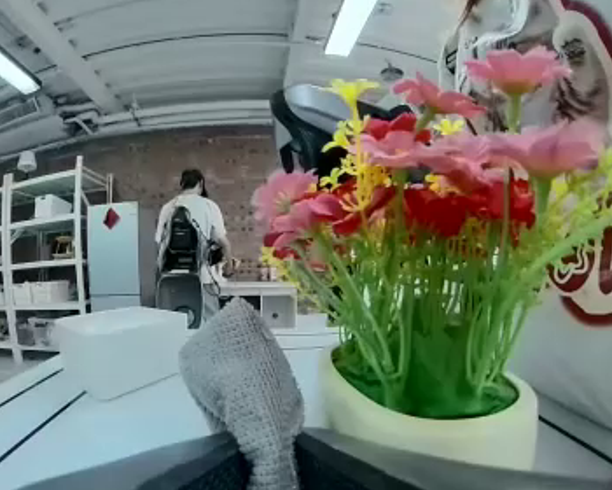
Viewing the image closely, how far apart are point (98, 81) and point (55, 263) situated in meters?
1.951

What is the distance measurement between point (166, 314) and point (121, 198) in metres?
3.127

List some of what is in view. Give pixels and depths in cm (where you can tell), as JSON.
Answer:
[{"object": "cream flower pot", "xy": [429, 431]}, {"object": "grey cloth", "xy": [247, 424]}, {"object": "white box", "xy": [123, 347], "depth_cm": 22.9}]

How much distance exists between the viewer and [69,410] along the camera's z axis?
0.166 m

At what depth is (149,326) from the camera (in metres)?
0.262

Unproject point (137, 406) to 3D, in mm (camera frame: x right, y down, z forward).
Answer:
(-167, 158, 198)

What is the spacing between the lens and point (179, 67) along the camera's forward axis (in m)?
2.348

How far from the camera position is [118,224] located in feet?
6.886

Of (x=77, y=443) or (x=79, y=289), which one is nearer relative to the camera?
(x=77, y=443)

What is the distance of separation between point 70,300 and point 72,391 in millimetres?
2849

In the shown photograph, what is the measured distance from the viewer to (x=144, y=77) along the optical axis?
2370 millimetres

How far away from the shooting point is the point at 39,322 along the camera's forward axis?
1.745 m

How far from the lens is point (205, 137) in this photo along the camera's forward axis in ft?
9.570

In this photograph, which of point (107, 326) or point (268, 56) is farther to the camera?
point (268, 56)

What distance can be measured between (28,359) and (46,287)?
0.984m

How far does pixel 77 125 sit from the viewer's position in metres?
2.361

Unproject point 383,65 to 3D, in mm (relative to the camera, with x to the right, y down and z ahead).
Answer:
(824, -1854, 2568)

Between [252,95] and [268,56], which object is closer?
[268,56]
